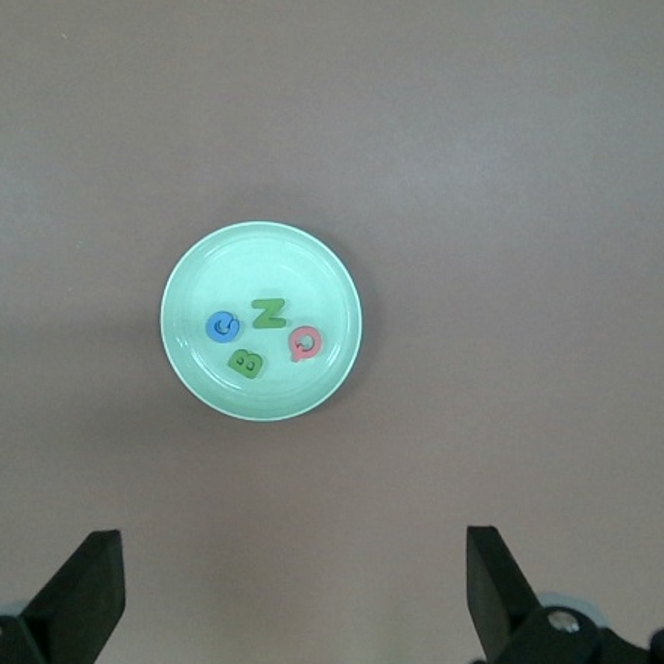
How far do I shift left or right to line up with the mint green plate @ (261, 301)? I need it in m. left: 0.06
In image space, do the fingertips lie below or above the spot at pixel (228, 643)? above
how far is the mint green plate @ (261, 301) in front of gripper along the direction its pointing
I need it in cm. 43
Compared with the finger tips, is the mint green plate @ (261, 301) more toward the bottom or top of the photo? top
